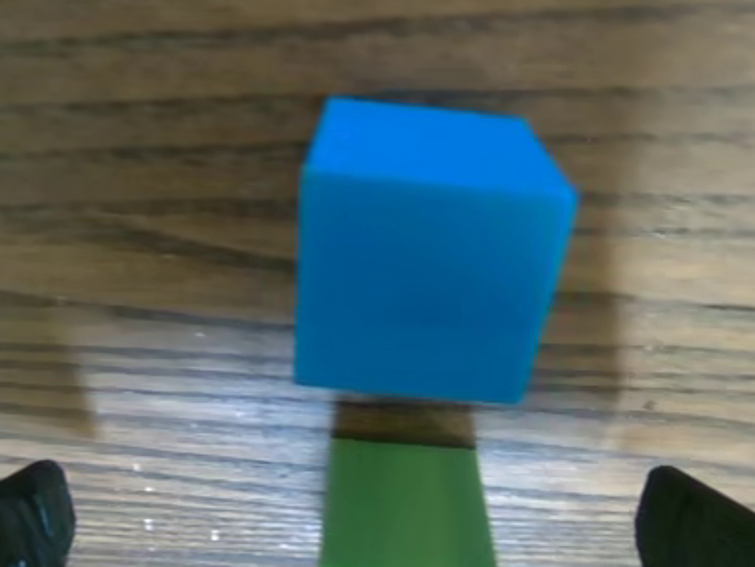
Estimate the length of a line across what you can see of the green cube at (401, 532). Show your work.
Real size ≈ 2.5 cm
Edge pixels: (325, 532), (489, 532)
Size in the image = 489 - 325 = 164 px
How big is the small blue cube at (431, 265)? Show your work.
Real size ≈ 3.5 cm
Edge pixels: (417, 396), (448, 111)
Size in the image = √((448 - 417)² + (396 - 111)²) = 287 px
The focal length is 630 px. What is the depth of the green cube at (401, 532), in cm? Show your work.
Depth = focal length · real size / size in the image = 630 · 2.5 / 164 = 9.6 cm
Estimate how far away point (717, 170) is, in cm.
8.5
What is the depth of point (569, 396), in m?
0.103
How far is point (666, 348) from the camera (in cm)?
9.8
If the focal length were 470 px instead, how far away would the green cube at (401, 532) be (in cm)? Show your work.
Depth = focal length · real size / size in the image = 470 · 2.5 / 164 = 7.2 cm
